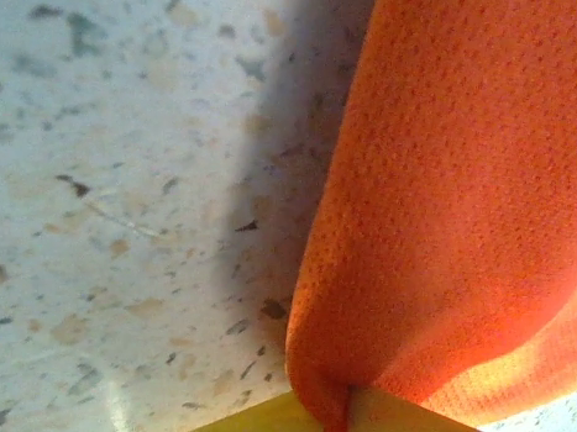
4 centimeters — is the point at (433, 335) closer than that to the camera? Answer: No.
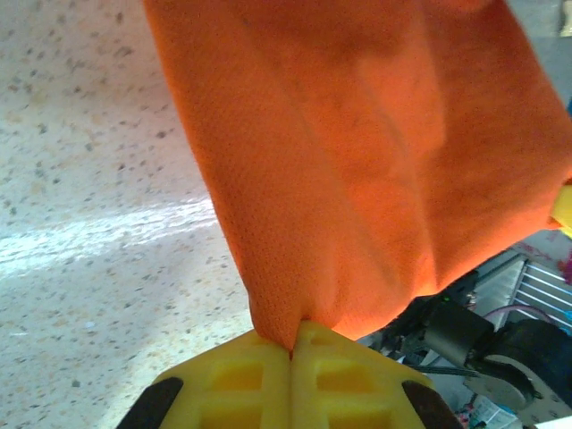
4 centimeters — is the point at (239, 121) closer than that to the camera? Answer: No.
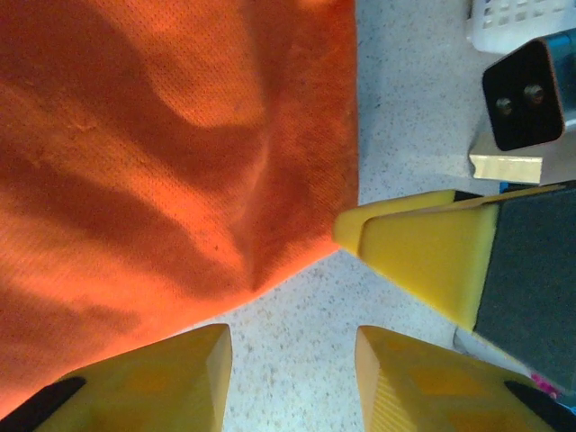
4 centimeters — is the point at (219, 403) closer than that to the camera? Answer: No.
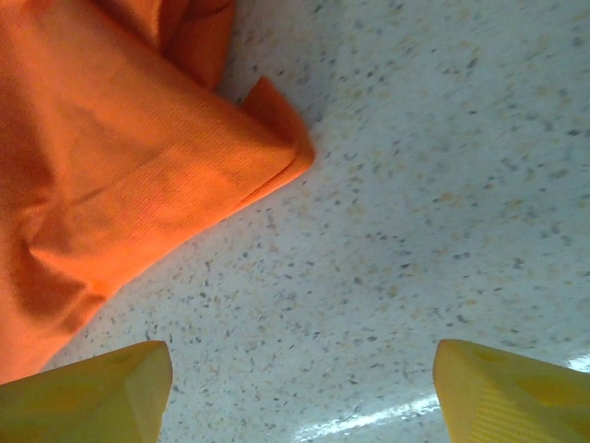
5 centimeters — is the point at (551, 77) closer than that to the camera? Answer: No.
